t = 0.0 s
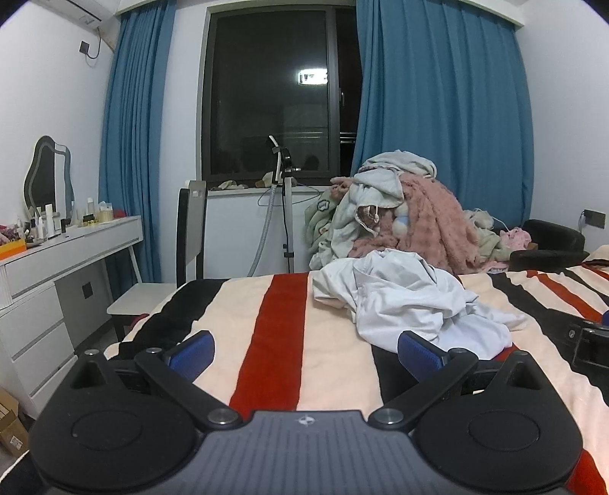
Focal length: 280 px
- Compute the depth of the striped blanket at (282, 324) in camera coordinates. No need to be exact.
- The depth is 0.5 meters.
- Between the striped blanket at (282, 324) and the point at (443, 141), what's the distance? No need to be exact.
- approx 1.7 meters
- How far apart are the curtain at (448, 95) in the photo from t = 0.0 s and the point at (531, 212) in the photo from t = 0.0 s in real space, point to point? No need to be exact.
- Looks like 1.1 meters.
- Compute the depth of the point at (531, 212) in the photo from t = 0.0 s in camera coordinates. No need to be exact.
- Its depth is about 1.7 meters.
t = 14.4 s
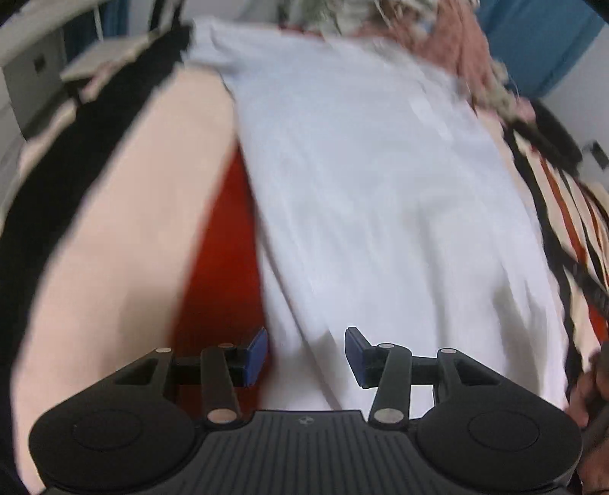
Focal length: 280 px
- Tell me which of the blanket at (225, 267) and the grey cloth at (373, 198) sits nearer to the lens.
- The blanket sits closer.
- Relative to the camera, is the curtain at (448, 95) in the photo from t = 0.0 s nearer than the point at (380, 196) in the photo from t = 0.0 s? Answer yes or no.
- No.
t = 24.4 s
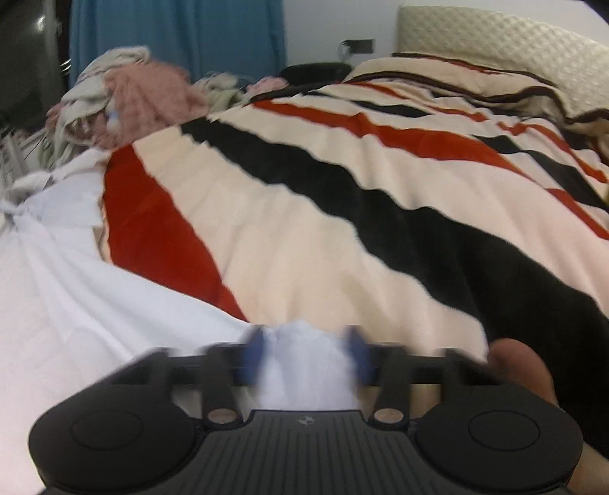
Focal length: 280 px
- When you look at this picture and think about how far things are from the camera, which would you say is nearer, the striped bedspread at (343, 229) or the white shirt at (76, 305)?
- The white shirt is nearer.
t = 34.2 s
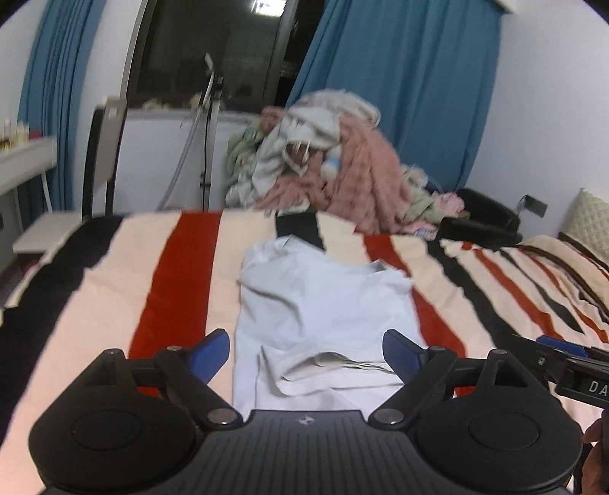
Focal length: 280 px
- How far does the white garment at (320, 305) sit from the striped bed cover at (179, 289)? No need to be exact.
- Approximately 0.2 meters.
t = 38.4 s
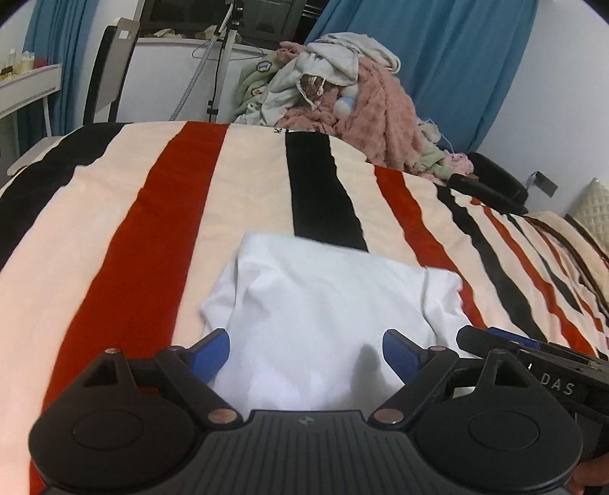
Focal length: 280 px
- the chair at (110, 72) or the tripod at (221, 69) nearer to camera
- The chair, I think.
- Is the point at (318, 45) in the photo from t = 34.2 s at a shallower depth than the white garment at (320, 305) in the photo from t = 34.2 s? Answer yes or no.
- No.
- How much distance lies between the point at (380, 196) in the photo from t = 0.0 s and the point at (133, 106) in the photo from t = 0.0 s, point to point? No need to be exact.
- Around 1.7 meters, point to point.
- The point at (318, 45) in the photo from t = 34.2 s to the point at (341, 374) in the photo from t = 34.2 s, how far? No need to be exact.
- Straight line: 1.6 meters.
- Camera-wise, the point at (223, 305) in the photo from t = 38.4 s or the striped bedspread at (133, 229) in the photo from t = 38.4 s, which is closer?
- The point at (223, 305) in the photo from t = 38.4 s is nearer.
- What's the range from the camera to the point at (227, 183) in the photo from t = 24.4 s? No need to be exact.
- That's 0.3 meters.
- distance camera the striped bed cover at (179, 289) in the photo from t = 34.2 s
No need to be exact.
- The depth is 0.4 meters.
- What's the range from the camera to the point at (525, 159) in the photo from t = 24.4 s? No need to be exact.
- It's about 0.3 meters away.
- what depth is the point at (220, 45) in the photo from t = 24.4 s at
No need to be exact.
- 1.3 meters or so.
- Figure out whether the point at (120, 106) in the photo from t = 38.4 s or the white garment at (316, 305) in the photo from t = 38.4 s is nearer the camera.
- Closer: the white garment at (316, 305) in the photo from t = 38.4 s
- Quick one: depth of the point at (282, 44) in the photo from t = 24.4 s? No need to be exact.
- Somewhere near 1.5 meters.
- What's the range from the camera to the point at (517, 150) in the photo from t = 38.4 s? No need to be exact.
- Maybe 1.4 meters.
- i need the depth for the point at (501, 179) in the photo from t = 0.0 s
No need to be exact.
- It's 1.6 meters away.
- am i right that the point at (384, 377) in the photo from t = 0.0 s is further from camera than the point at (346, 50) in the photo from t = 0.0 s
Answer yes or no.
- No.
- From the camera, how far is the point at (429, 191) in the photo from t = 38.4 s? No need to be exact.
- Maybe 0.6 meters.
